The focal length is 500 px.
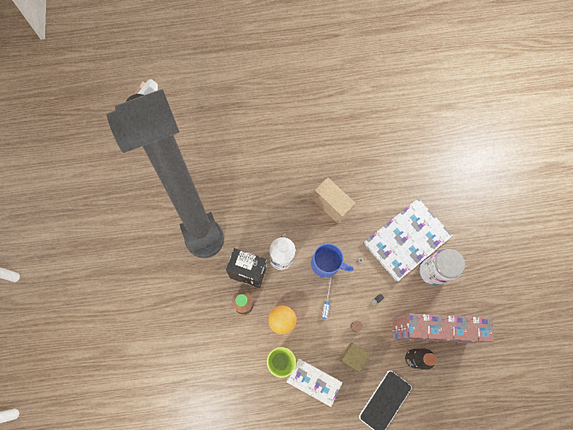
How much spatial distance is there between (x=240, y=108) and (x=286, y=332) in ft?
2.341

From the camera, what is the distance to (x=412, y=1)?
1.723 meters

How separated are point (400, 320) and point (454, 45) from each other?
0.933 meters

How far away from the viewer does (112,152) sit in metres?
1.541

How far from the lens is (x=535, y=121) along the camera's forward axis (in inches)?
63.67

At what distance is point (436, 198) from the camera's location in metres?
1.538

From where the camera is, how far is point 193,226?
128.0 cm

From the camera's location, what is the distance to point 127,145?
101.2 cm

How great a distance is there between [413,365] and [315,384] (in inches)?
10.47

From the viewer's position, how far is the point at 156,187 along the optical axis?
1.516 metres

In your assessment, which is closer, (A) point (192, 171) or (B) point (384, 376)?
(B) point (384, 376)

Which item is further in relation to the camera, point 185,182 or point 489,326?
point 489,326

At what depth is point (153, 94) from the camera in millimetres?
916

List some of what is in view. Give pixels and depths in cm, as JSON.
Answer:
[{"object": "mug", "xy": [328, 261], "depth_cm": 147.0}, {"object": "box", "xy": [315, 382], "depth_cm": 131.3}, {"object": "phone", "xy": [385, 402], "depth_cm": 137.0}, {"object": "jar", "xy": [442, 267], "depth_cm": 133.9}]

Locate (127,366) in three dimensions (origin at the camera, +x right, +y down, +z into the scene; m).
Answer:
(-0.445, 0.423, 1.374)

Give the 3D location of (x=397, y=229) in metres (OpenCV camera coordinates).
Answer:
(0.325, 0.041, 1.491)

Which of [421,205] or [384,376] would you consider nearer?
[384,376]

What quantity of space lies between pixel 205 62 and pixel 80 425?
115.4 centimetres
